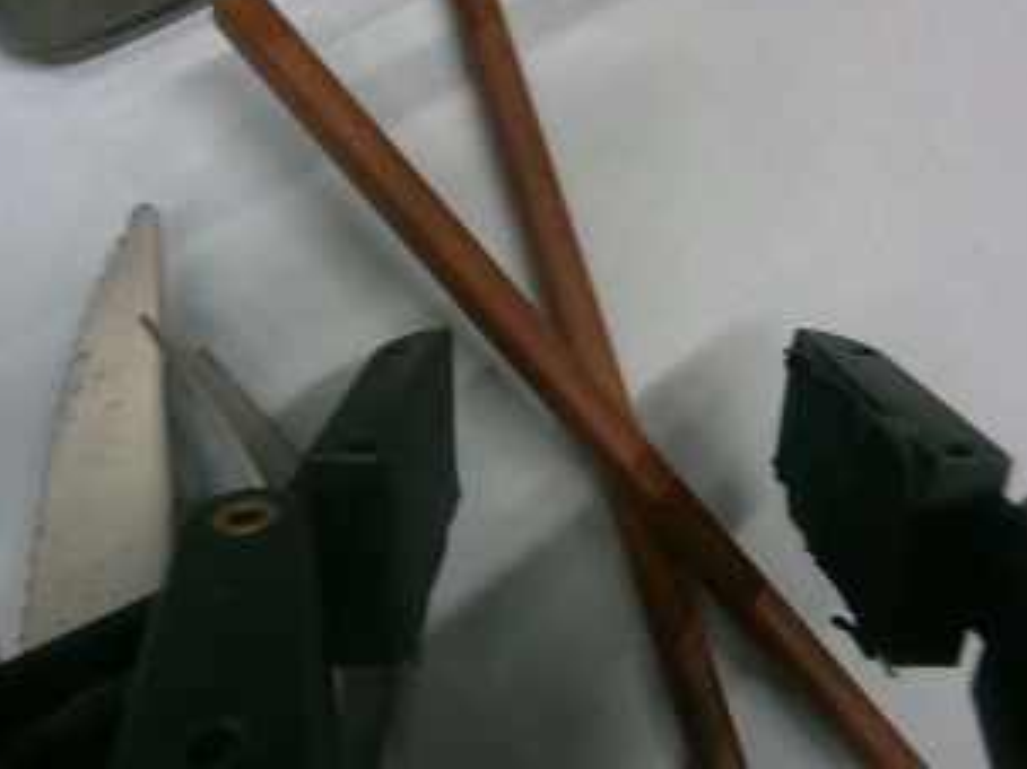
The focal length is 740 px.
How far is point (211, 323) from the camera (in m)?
0.11
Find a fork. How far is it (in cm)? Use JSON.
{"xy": [218, 411], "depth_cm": 10.2}
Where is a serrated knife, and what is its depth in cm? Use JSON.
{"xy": [106, 448], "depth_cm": 9.5}
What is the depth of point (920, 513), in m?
0.07
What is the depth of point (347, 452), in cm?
6.9
